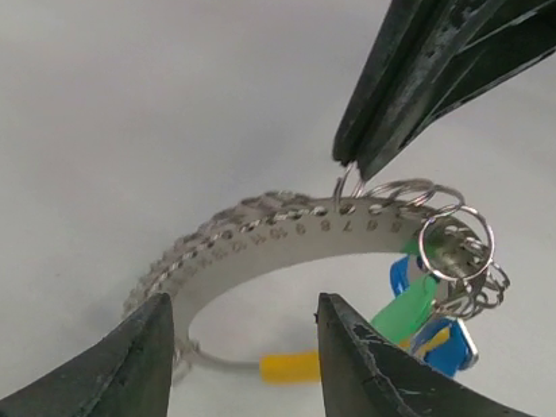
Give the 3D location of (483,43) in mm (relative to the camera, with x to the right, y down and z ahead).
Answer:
(57, -45, 166)

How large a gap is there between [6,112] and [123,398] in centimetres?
35.3

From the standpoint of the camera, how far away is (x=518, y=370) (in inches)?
11.41

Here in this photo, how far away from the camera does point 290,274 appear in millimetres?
316

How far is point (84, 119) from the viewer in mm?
388

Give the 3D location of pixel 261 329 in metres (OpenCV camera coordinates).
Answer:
(-0.009, 0.061, 0.291)

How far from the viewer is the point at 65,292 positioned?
295mm

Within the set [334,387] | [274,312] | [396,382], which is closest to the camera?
[396,382]

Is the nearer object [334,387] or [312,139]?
[334,387]

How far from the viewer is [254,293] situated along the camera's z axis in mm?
305

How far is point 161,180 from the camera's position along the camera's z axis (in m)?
0.357

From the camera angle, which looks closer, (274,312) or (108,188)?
(274,312)

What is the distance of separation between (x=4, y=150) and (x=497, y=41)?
0.994 feet

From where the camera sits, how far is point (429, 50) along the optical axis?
14.1cm

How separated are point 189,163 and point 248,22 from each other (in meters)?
0.177

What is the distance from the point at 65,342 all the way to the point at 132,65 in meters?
0.233

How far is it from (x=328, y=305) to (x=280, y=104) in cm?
29.8

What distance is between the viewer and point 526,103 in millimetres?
444

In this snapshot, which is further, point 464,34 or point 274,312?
point 274,312

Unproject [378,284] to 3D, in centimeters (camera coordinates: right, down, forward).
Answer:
(5.4, 4.1, 31.8)

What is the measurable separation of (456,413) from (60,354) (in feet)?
0.782

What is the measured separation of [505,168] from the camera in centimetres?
39.3

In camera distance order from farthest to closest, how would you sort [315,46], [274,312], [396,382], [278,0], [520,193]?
[278,0] → [315,46] → [520,193] → [274,312] → [396,382]
